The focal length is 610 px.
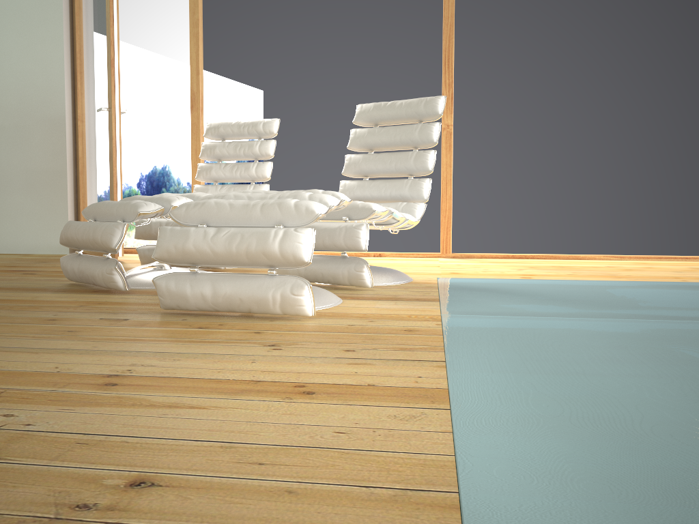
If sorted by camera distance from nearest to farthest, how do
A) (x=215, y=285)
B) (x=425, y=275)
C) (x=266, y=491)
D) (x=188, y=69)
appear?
1. (x=266, y=491)
2. (x=215, y=285)
3. (x=425, y=275)
4. (x=188, y=69)

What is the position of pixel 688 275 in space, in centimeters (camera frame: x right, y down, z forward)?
(185, 17, 331)

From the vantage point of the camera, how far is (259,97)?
452 centimetres

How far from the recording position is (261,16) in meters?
4.48

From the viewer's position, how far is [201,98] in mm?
4579

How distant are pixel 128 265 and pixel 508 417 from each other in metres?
3.18

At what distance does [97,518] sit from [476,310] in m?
1.63

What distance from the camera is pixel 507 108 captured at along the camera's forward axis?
4.29 m

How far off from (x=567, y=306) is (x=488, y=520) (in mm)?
1685

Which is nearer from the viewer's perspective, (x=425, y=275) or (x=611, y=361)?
(x=611, y=361)

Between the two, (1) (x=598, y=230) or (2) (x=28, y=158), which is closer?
(1) (x=598, y=230)

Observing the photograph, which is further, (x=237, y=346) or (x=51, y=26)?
(x=51, y=26)

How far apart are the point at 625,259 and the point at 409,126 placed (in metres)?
2.02

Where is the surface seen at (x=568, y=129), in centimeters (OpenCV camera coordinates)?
(153, -80, 424)

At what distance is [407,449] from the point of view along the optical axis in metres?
0.92

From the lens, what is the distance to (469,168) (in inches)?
171

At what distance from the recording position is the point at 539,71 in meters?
4.24

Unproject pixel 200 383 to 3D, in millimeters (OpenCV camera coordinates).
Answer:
(-311, 292, 1261)

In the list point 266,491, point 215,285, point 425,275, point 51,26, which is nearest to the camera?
point 266,491

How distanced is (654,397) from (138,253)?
300 cm

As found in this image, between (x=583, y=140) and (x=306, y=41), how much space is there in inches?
82.9

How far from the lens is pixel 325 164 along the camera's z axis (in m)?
4.48

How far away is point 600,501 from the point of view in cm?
76
